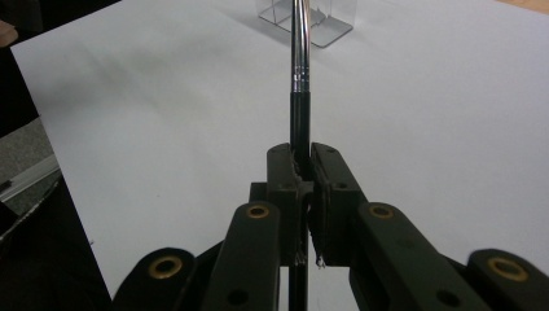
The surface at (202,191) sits 9.4 in from the camera.
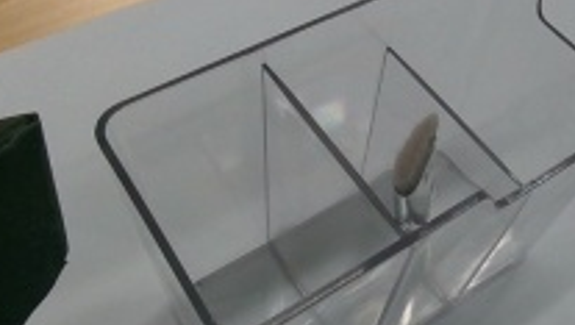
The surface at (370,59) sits 6.9 in from the camera.
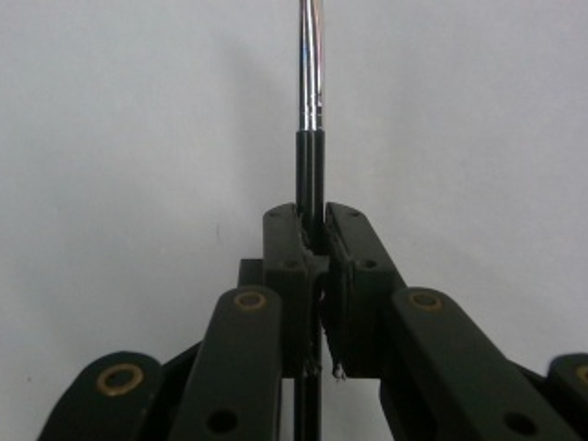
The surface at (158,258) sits 5.6 in from the camera.
